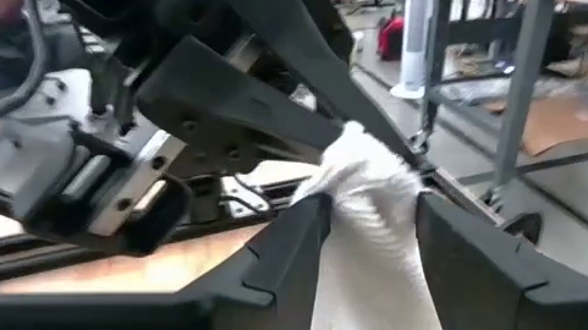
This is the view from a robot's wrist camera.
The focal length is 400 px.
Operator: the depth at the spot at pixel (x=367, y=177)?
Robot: Depth: 10.9 centimeters.
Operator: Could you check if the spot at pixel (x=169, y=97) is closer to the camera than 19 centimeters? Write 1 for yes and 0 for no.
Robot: 1
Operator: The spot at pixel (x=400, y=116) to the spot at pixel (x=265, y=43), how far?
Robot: 267.0 centimeters or so.
